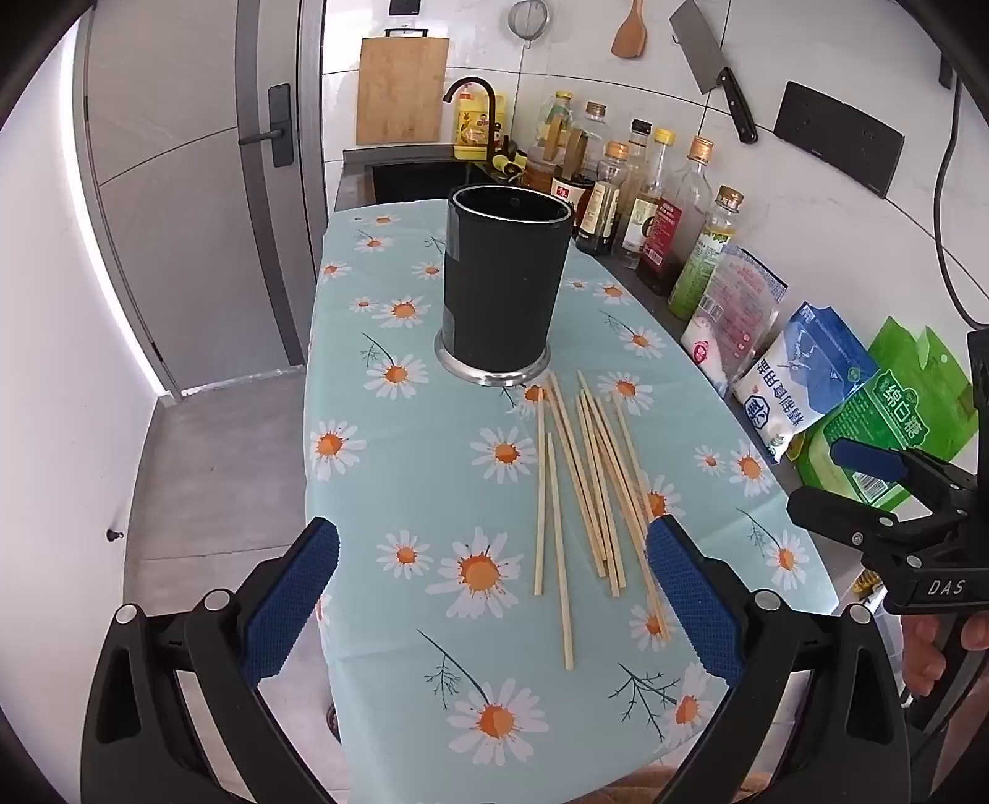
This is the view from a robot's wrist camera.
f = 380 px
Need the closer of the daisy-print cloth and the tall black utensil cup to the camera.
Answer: daisy-print cloth
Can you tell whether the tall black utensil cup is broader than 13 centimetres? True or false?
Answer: False.
